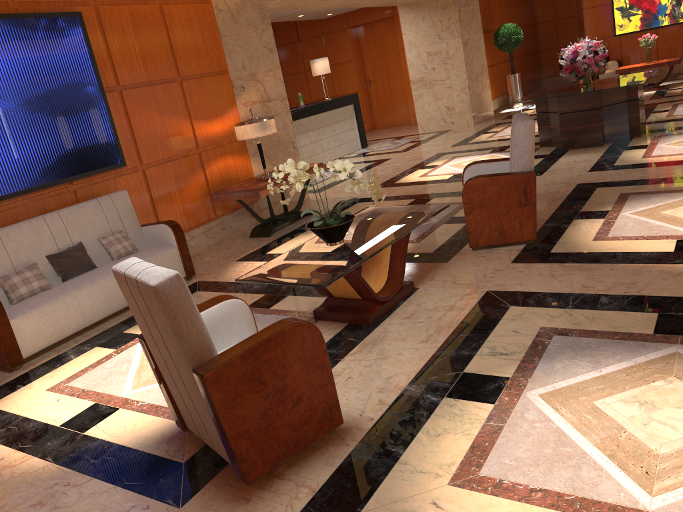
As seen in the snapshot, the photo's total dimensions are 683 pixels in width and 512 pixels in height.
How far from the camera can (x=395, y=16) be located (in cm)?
1416

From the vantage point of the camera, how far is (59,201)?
5.27 m

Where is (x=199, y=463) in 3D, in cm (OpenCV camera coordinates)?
(-65, 105, 269)

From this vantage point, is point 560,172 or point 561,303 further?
point 560,172

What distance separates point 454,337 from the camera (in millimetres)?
3381

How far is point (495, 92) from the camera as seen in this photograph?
14.7m

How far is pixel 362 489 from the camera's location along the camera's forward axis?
230cm

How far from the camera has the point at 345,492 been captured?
7.57 feet

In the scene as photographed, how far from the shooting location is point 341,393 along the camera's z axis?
3035mm

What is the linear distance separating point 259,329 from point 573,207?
10.2ft

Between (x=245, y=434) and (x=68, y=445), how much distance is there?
1300 mm

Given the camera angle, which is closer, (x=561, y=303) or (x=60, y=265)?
(x=561, y=303)

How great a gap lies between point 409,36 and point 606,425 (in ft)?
37.8

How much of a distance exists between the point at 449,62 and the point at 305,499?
1140 cm

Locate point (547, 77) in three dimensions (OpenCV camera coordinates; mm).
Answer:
(6292, -4754, 18073)

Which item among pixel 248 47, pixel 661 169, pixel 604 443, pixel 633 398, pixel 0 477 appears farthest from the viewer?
pixel 248 47

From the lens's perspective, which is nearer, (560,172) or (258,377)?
(258,377)

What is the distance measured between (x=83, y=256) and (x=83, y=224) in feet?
1.06

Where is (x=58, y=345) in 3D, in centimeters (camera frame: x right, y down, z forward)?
(-219, 88, 457)

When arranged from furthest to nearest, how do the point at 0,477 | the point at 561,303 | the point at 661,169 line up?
the point at 661,169 → the point at 561,303 → the point at 0,477

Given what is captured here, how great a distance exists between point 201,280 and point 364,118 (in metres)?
10.7

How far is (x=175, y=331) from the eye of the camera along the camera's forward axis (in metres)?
2.27

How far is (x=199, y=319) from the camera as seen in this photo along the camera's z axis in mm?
2325
